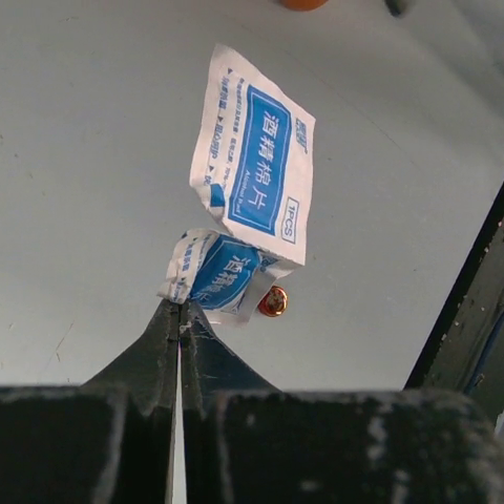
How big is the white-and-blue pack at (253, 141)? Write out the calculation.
Real size ≈ 4.8 cm
Edge pixels: (245, 242), (260, 73)
Apparent size = √((260 - 245)² + (242 - 73)²) = 170 px
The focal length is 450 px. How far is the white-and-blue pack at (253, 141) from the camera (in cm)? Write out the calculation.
Distance from the camera = focal length · real size / apparent size = 450 · 4.8 / 170 = 12.7 cm
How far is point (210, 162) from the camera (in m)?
0.117
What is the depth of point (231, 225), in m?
0.122
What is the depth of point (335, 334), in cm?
40.4
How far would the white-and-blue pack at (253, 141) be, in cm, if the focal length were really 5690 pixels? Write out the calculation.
Distance from the camera = focal length · real size / apparent size = 5690 · 4.8 / 170 = 160.7 cm
